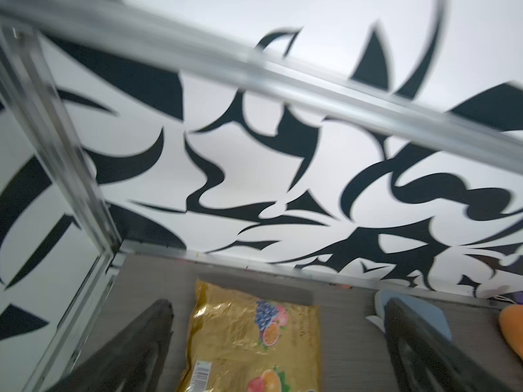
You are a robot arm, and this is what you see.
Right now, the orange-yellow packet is 33.5 cm from the gripper tips.
